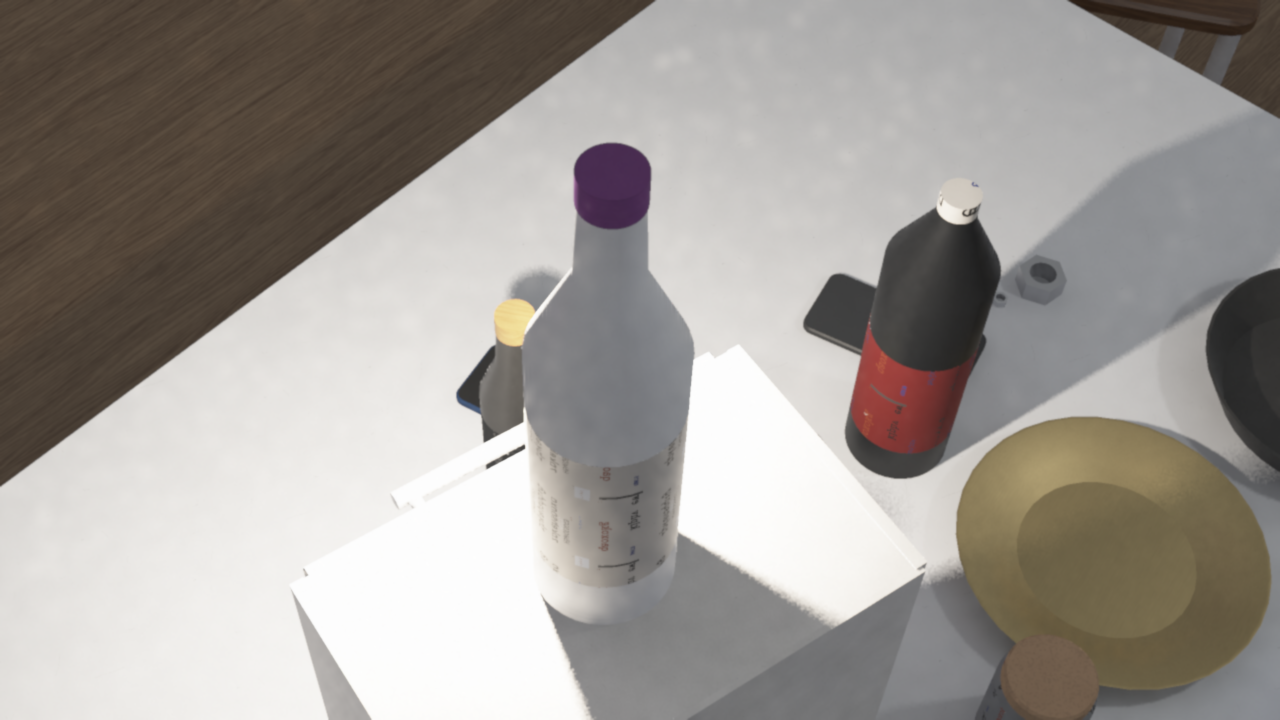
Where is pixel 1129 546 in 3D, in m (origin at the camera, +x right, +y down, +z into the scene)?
(0.404, 0.154, 1.382)

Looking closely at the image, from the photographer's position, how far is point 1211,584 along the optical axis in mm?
1359

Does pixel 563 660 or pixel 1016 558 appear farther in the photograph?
pixel 1016 558

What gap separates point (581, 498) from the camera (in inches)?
30.13

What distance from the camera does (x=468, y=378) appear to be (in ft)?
4.784

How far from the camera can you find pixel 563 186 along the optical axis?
1605 mm

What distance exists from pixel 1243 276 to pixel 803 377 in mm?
437

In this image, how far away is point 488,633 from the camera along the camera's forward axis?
2.813 ft

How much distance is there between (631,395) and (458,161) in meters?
0.952

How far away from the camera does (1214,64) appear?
7.635 feet

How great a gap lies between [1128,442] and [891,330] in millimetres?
284

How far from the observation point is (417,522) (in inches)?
35.23

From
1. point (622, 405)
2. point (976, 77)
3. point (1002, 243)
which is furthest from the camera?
point (976, 77)

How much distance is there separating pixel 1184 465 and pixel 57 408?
1611 millimetres

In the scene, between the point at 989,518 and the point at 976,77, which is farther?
the point at 976,77

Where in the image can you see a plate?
(1115, 549)

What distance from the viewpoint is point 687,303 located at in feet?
5.003

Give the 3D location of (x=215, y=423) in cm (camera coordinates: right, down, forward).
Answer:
(-36.3, 5.4, 143.2)

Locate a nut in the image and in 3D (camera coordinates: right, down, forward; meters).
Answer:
(1042,271), at (0.372, -0.082, 1.549)
